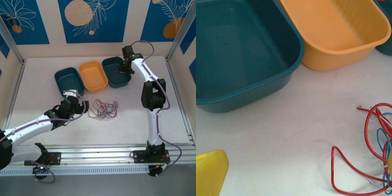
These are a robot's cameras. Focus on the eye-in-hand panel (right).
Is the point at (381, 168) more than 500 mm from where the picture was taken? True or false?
false

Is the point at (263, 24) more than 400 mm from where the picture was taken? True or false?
false

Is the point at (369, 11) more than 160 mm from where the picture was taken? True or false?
true

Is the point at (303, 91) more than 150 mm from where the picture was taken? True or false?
true

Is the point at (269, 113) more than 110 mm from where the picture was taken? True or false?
true

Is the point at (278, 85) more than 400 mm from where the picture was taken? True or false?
false

